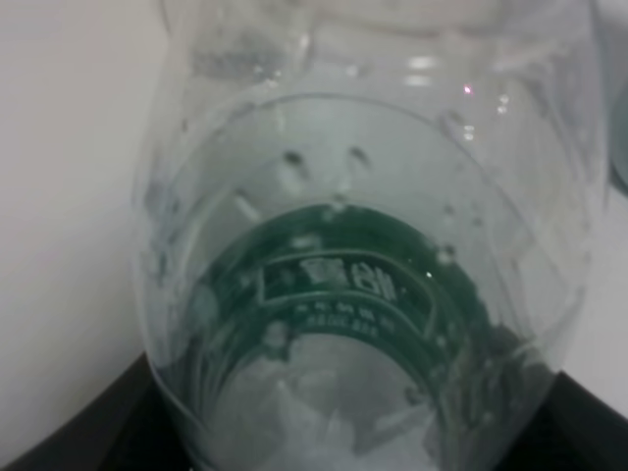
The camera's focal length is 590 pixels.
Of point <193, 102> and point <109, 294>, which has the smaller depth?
Point <109, 294>
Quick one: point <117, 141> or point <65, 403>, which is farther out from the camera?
Point <117, 141>
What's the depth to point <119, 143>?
8.8 in
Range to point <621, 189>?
8.8 in
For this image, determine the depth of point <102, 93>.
9.4 in
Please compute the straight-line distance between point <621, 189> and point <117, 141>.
7.5 in
